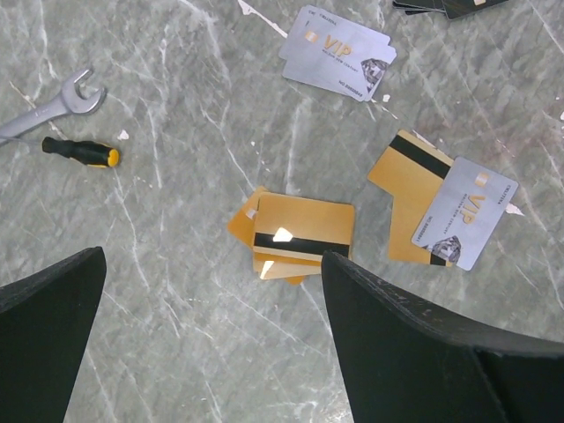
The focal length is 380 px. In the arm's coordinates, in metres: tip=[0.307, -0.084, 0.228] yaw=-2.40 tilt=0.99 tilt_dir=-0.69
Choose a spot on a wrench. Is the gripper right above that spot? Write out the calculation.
Wrench: pixel (13, 123)
Where the gripper would land: (269, 252)
Error right in the picture ≈ -0.281 m
Error up in the picture ≈ 0.137 m
Picture right, in the arm's axes = (cos(yaw), sin(yaw)) = (cos(-2.40), sin(-2.40)) = (-0.737, -0.675)
Picture up, in the arm's axes = (-sin(yaw), cos(yaw)) = (0.675, -0.737)
Move = error right × picture right + error up × picture up = -0.281 × (-0.737, -0.675) + 0.137 × (0.675, -0.737) = (0.300, 0.089) m
Target = tip + move = (0.307, -0.084) + (0.300, 0.089) = (0.607, 0.005) m
Distance to move = √(0.300² + 0.089²) = 0.313 m
Lined up (within 0.02 m)? 0.313 ≥ 0.02, so no
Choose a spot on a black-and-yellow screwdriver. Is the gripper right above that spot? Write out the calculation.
Black-and-yellow screwdriver: pixel (79, 152)
Where the gripper would land: (269, 252)
Error right in the picture ≈ -0.188 m
Error up in the picture ≈ 0.097 m
Picture right, in the arm's axes = (cos(yaw), sin(yaw)) = (cos(-2.40), sin(-2.40)) = (-0.737, -0.675)
Picture up, in the arm's axes = (-sin(yaw), cos(yaw)) = (0.675, -0.737)
Move = error right × picture right + error up × picture up = -0.188 × (-0.737, -0.675) + 0.097 × (0.675, -0.737) = (0.204, 0.055) m
Target = tip + move = (0.307, -0.084) + (0.204, 0.055) = (0.511, -0.029) m
Distance to move = √(0.204² + 0.055²) = 0.211 m
Lined up (within 0.02 m)? 0.211 ≥ 0.02, so no
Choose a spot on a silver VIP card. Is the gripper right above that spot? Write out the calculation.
Silver VIP card: pixel (463, 211)
Where the gripper would land: (269, 252)
Error right in the picture ≈ 0.168 m
Error up in the picture ≈ 0.036 m
Picture right, in the arm's axes = (cos(yaw), sin(yaw)) = (cos(-2.40), sin(-2.40)) = (-0.737, -0.675)
Picture up, in the arm's axes = (-sin(yaw), cos(yaw)) = (0.675, -0.737)
Move = error right × picture right + error up × picture up = 0.168 × (-0.737, -0.675) + 0.036 × (0.675, -0.737) = (-0.100, -0.140) m
Target = tip + move = (0.307, -0.084) + (-0.100, -0.140) = (0.207, -0.224) m
Distance to move = √((-0.100)² + (-0.140)²) = 0.172 m
Lined up (within 0.02 m)? 0.172 ≥ 0.02, so no
